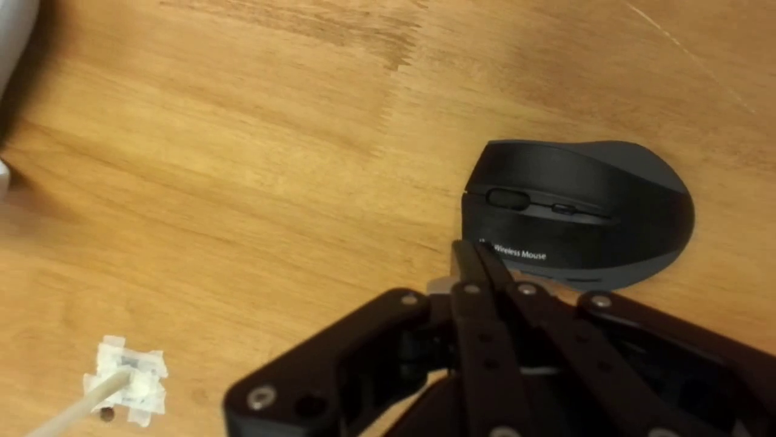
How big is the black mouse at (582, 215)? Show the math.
True size: about 10.0 cm
Opposite edges: (462, 214), (693, 216)
Size in the image = sqrt((693 - 462)^2 + (216 - 214)^2) = 231 px
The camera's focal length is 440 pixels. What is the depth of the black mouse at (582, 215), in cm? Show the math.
Distance from the camera = focal length * true size / size in the image = 440 * 10.0 / 231 = 19.0 cm
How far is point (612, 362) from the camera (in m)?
0.090
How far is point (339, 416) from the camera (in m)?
0.087
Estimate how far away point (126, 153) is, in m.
0.242
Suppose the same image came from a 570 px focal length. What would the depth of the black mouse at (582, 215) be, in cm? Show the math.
Distance from the camera = focal length * true size / size in the image = 570 * 10.0 / 231 = 24.7 cm
